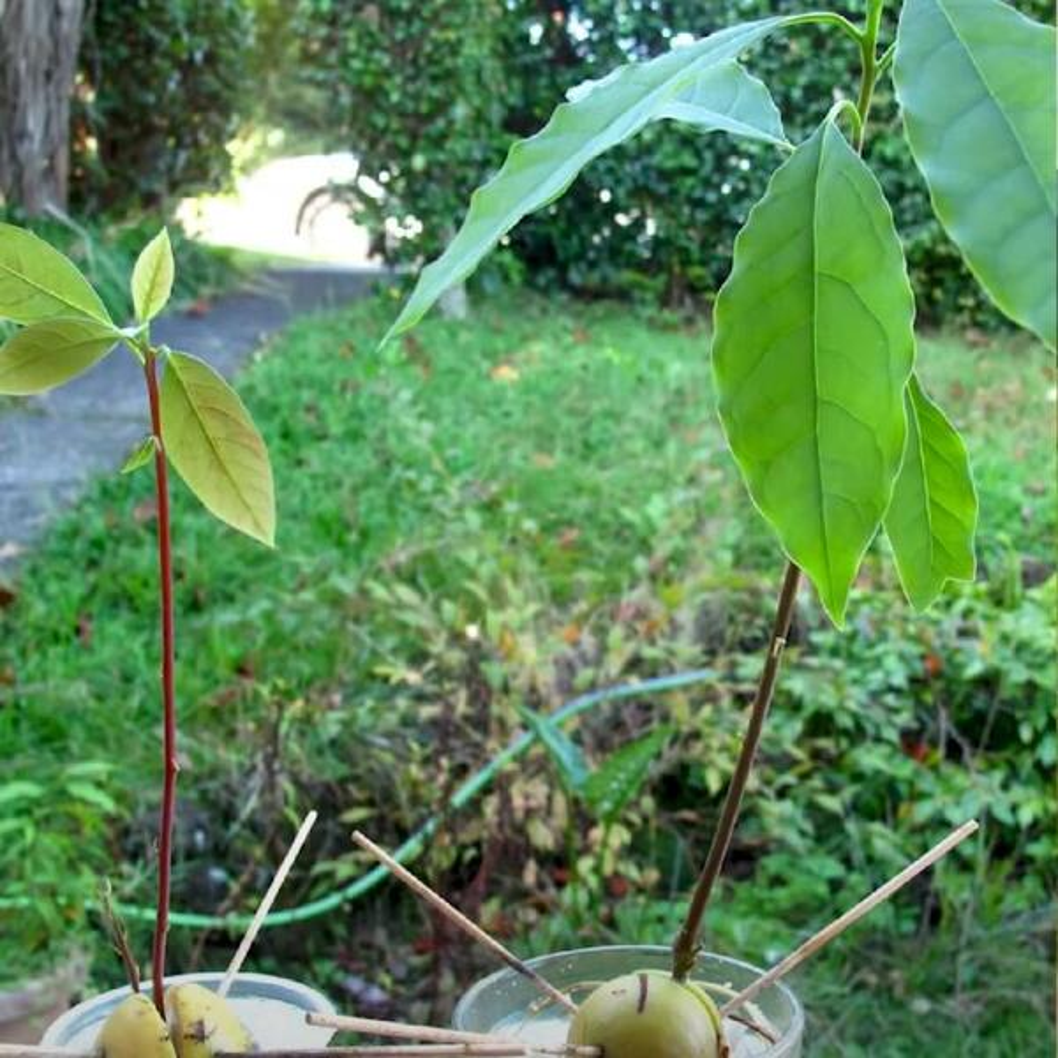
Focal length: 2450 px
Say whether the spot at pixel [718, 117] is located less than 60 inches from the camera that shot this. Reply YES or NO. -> YES
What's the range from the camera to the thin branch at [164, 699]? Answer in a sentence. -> The range from the camera to the thin branch at [164, 699] is 22.4 inches.
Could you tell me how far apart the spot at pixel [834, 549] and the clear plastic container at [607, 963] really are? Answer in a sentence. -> Taking depth into account, the spot at pixel [834, 549] and the clear plastic container at [607, 963] are 5.7 inches apart.
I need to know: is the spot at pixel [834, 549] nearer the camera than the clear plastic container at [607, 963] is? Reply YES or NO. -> YES
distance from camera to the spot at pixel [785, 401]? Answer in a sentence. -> Looking through the camera, the spot at pixel [785, 401] is about 19.5 inches away.
